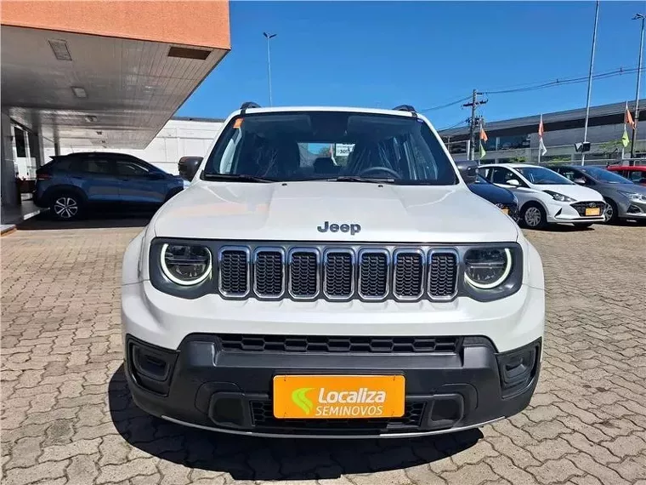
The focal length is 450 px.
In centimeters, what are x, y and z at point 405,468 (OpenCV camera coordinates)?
(40, 109, 218)

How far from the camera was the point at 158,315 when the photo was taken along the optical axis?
73.6 inches

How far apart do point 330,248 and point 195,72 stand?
933 cm

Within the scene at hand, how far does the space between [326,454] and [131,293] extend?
1.23m

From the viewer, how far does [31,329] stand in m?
4.03

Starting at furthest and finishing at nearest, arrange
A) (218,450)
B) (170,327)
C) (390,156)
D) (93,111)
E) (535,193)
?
(93,111) > (535,193) > (390,156) > (218,450) > (170,327)

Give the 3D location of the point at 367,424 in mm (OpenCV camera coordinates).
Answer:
(184, 748, 1862)

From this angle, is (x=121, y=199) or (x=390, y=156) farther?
(x=121, y=199)

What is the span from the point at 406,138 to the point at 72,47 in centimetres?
723

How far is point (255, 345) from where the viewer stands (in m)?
1.84

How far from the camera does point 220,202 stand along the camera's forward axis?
2270 mm

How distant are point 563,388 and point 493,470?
3.87 ft

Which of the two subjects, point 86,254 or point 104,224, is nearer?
point 86,254

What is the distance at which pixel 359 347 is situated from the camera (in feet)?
6.09

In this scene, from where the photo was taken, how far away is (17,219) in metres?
11.8

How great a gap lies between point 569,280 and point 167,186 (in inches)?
399

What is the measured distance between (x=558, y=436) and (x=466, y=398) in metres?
1.04

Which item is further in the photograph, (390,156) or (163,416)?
(390,156)

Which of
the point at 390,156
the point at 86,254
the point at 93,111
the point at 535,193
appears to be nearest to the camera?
the point at 390,156

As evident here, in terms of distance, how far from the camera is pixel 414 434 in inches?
73.7

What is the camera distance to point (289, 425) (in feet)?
6.06

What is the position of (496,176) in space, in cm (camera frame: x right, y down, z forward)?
(468, -177, 1216)

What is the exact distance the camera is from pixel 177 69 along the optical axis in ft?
31.5
